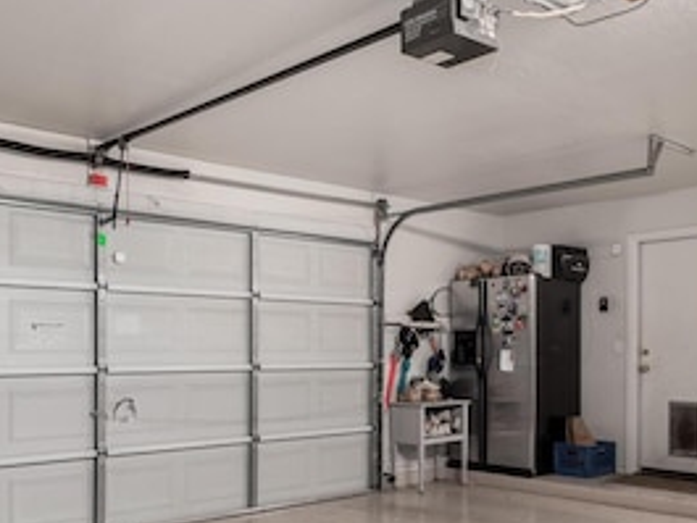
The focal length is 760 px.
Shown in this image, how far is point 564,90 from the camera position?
424cm

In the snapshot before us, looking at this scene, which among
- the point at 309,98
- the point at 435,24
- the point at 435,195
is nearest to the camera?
the point at 435,24

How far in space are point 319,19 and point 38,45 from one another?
53.6 inches

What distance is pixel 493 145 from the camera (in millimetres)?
5371

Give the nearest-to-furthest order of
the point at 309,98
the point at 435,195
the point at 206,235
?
the point at 309,98
the point at 206,235
the point at 435,195

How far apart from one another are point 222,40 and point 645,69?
2084 millimetres

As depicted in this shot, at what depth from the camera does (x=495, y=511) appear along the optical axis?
5.66 meters

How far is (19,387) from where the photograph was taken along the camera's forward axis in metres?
4.71

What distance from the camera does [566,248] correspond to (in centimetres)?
724

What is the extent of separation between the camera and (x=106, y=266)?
514 cm

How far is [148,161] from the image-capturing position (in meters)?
5.51

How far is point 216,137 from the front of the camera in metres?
5.19

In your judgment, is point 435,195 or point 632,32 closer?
point 632,32

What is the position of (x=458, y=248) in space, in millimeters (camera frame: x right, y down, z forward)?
(1102, -103, 7650)

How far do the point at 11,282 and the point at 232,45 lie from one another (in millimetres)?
2192

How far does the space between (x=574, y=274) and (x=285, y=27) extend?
4.65 metres

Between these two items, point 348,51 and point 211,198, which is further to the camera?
point 211,198

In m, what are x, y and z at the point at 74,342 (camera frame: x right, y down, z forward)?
(-1.79, 0.55, 4.97)

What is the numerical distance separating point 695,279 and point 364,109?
377 cm

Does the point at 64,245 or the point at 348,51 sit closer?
the point at 348,51

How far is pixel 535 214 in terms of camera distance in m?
7.96

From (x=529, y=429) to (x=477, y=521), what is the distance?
1603 millimetres

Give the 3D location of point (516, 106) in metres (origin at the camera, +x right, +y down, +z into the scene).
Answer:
(0.97, -0.88, 4.52)
